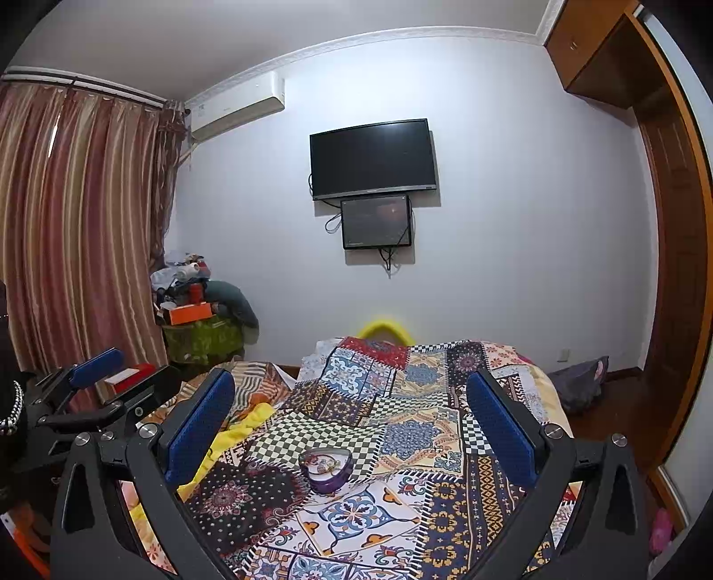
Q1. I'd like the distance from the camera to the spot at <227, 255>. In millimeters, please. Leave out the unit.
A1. 1881

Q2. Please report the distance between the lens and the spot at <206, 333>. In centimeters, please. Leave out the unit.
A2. 155.9

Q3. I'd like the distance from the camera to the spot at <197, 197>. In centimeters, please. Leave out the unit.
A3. 189.3

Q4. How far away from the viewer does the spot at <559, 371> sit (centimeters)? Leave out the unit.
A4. 128.0

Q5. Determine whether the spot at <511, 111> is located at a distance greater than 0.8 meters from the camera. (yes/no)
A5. yes

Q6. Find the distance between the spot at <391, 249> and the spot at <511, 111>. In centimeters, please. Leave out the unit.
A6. 119.5

